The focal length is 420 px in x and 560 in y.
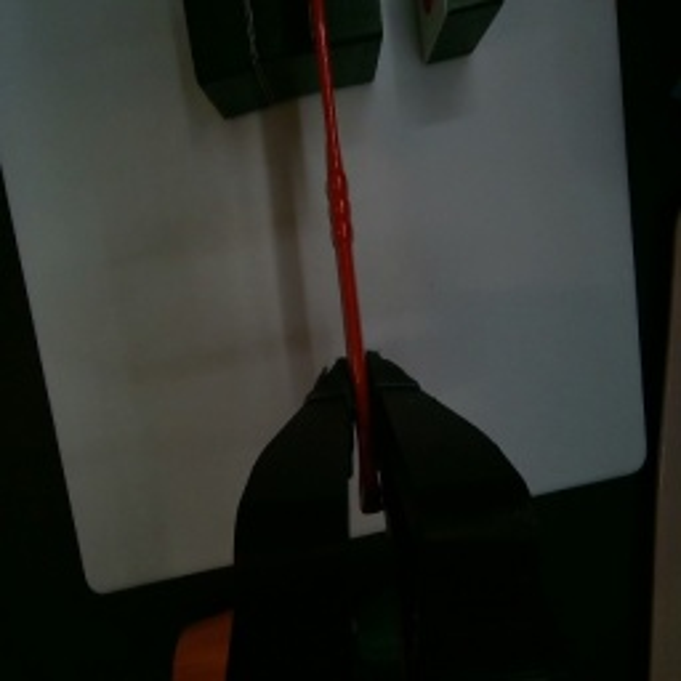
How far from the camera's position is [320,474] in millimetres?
82

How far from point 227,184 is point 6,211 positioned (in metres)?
0.10

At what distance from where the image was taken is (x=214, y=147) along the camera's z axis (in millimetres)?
175

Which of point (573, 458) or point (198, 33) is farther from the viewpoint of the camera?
point (573, 458)

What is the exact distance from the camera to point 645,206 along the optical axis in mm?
182

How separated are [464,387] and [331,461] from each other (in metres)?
0.12

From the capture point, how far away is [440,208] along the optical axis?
0.589 ft

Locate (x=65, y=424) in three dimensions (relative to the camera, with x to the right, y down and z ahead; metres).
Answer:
(-0.127, 0.028, 0.188)

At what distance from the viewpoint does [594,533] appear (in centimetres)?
19.8

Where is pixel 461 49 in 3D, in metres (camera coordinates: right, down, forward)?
(0.048, -0.089, 0.168)

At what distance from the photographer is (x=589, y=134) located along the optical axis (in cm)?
17.7

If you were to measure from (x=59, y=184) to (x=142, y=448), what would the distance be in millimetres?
93

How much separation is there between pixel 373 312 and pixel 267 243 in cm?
5.1

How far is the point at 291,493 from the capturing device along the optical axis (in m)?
0.08

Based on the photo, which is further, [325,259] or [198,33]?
[325,259]

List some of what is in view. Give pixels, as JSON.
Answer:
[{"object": "knife", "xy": [333, 187]}, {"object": "sushi block", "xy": [254, 46]}]

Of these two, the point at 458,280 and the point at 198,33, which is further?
the point at 458,280

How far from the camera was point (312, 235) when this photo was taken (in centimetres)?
18.0
